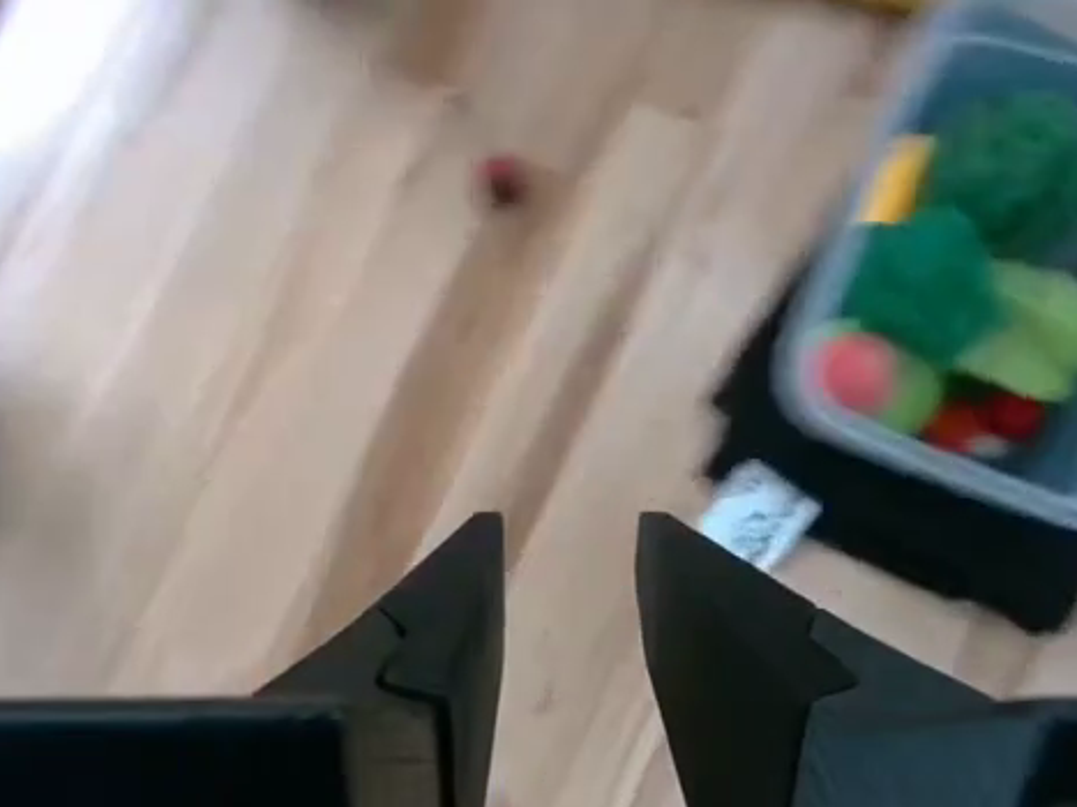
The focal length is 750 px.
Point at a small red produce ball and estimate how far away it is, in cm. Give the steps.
Pixel: (1013, 413)
Endpoints: (982, 407), (1041, 427)
Size in the image = √((1041 − 982)² + (427 − 407)²) = 62 px
Actual size ≈ 2.3 cm
Distance from the camera = focal length × actual size / size in the image = 750 × 2.3 / 62 = 27.8 cm
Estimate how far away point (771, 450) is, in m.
0.324
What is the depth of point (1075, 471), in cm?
26.3
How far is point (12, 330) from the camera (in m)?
0.385
